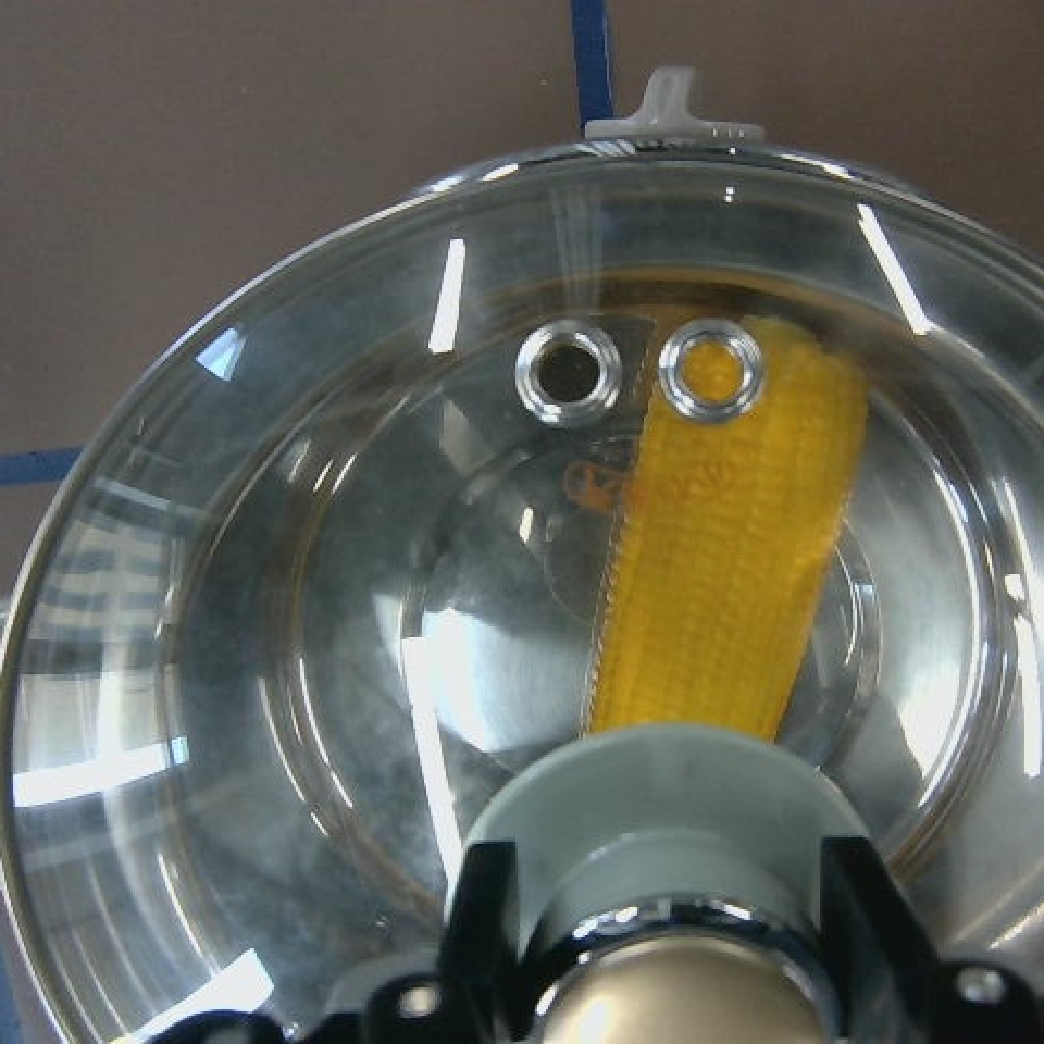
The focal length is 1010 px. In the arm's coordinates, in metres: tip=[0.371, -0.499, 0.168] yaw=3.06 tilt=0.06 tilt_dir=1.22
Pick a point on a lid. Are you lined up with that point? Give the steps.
Lid: at (305, 620)
Spot straight below the gripper: (668, 893)
Error right in the image ≈ -0.088 m
Error up in the image ≈ 0.018 m
Image right, in the arm's axes = (cos(yaw), sin(yaw)) = (cos(3.06), sin(3.06)) = (-0.997, 0.082)
Image up, in the arm's axes = (-sin(yaw), cos(yaw)) = (-0.082, -0.997)
Move = error right * image right + error up * image up = -0.088 * (-0.997, 0.082) + 0.018 * (-0.082, -0.997) = (0.086, -0.025) m
Goal = tip + move = (0.371, -0.499) + (0.086, -0.025) = (0.457, -0.524) m
Length of the move = sqrt(0.086^2 + (-0.025)^2) = 0.090 m
Lined up (within 0.02 m)? 0.090 >= 0.02, so no
